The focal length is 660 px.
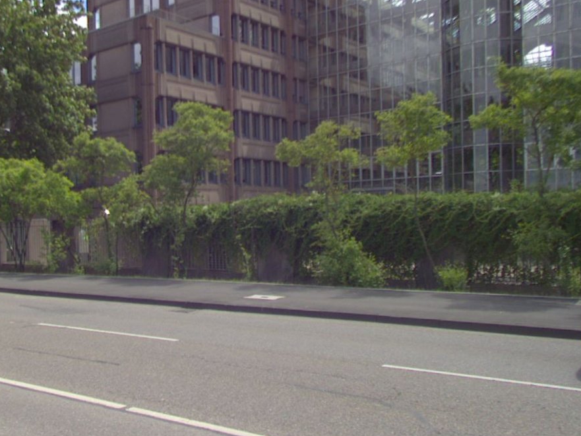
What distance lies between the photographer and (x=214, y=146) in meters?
18.4

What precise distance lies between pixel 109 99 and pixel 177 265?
20722mm

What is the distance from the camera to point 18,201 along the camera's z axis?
836 inches

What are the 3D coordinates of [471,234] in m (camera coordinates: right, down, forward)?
(4.10, 0.38, 16.52)

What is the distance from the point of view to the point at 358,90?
187ft

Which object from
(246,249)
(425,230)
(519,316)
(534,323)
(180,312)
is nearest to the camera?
(534,323)

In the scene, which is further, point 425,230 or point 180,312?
point 425,230

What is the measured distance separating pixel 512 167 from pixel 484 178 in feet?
18.1

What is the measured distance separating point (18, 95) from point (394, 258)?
17536mm

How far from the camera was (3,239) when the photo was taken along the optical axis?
26267 mm

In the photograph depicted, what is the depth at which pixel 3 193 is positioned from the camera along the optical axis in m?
22.6

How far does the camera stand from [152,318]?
38.7ft

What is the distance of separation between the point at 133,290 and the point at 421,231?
668 centimetres

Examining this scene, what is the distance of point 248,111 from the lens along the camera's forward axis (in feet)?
143

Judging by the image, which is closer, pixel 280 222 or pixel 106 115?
pixel 280 222

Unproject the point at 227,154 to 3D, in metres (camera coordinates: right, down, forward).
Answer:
(-1.67, -1.64, 17.35)

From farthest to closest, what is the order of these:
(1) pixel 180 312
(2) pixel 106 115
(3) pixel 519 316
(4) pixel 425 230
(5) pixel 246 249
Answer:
(2) pixel 106 115 → (5) pixel 246 249 → (4) pixel 425 230 → (1) pixel 180 312 → (3) pixel 519 316

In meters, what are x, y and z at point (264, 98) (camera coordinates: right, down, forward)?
(-1.80, -7.85, 45.22)

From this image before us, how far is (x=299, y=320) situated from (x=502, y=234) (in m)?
6.71

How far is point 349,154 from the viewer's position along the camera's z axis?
16.4 m

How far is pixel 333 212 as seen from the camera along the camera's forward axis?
59.8 ft

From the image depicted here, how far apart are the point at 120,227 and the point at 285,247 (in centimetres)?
504

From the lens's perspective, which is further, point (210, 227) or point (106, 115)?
point (106, 115)
